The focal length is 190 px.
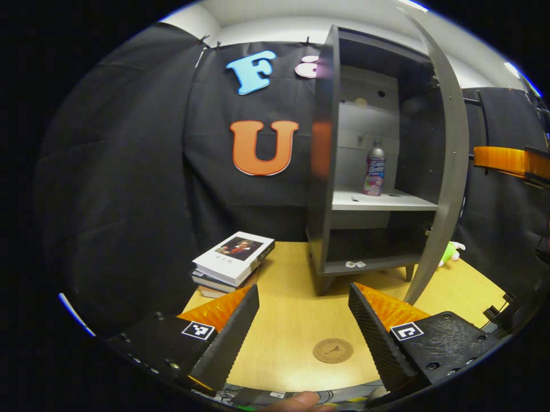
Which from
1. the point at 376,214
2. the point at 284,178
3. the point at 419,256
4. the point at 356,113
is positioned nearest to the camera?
the point at 419,256

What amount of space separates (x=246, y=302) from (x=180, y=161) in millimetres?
806

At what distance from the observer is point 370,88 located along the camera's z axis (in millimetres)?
505

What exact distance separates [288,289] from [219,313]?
1.534ft

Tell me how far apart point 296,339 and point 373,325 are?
0.36 m

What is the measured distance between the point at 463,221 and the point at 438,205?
33.98 inches

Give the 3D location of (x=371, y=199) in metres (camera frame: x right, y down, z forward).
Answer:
(0.247, -0.020, 0.425)

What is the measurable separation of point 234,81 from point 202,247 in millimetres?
974

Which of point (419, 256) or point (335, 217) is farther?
point (335, 217)

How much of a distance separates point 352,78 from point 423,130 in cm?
35.6

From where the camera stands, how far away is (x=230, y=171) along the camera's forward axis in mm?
798

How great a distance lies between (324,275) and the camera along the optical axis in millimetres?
417

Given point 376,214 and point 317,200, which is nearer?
point 317,200

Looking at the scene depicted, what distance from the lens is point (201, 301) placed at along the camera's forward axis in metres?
0.44

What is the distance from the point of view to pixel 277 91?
71.0cm

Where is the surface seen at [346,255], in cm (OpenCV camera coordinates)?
(20.4, 16.5, 48.2)

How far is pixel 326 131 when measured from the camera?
1.180 ft

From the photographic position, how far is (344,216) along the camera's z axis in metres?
0.64

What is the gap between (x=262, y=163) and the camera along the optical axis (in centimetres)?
78.4

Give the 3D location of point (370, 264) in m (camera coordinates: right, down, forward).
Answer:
(0.252, 0.184, 0.424)

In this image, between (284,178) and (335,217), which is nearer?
(335,217)

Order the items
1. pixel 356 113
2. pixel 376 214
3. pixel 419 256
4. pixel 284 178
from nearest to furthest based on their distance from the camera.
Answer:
pixel 419 256
pixel 356 113
pixel 376 214
pixel 284 178

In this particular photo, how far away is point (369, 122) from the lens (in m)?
0.55
